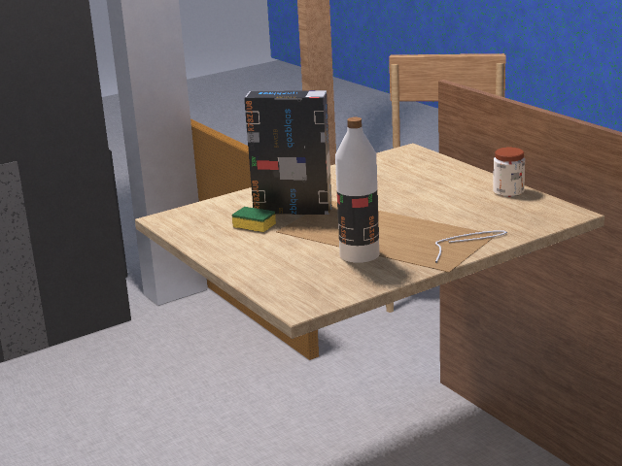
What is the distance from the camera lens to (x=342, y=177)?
2.28 metres

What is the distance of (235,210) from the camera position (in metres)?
2.67

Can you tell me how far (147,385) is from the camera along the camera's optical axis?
3539mm

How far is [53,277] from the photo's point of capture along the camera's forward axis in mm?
3743

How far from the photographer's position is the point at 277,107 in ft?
8.26

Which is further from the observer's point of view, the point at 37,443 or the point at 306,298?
the point at 37,443

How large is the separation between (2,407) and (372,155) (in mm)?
1788

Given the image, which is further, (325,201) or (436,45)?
(436,45)

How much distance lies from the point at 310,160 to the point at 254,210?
17.9 centimetres

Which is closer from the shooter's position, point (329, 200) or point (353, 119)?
point (353, 119)

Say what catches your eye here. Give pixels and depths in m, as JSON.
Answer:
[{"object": "box", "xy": [289, 151], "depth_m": 2.558}]

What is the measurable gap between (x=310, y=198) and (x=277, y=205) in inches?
3.32

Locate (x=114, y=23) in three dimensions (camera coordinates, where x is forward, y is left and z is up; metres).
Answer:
(3.719, 0.677, 0.721)

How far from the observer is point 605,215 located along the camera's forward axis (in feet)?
8.71

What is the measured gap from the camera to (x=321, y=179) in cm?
257.2

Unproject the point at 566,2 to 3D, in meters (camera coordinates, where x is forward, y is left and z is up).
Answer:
(5.227, -1.234, 1.116)

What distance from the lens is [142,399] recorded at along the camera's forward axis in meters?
3.46

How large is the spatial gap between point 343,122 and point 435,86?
2113mm
